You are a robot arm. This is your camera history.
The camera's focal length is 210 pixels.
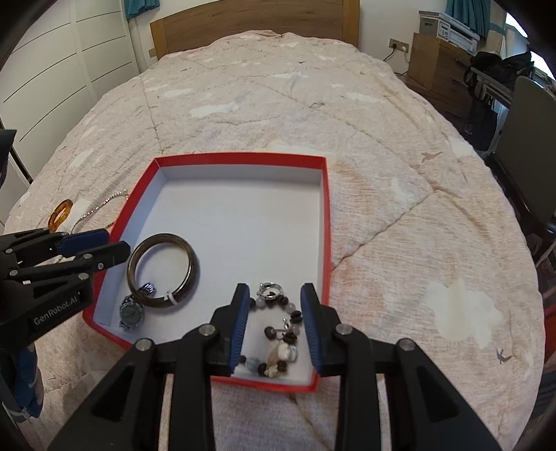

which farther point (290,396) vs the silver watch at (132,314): silver watch at (132,314)
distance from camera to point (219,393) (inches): 4.6
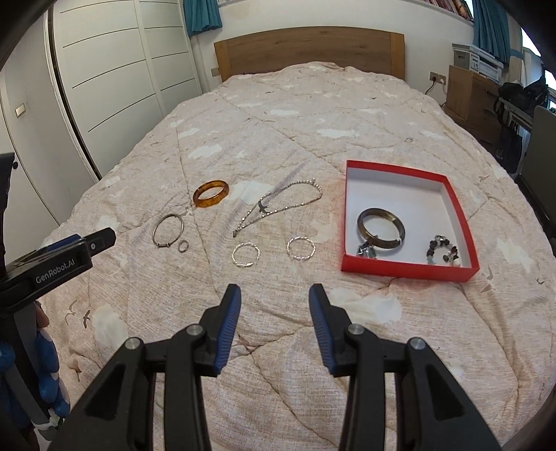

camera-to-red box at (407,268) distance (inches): 8.6
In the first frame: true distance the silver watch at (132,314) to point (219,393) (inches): 4.2
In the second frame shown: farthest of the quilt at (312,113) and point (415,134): quilt at (312,113)
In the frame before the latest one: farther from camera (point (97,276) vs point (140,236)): point (140,236)
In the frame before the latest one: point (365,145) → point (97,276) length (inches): 14.7
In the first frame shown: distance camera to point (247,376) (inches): 5.1
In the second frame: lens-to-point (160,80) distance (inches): 45.6
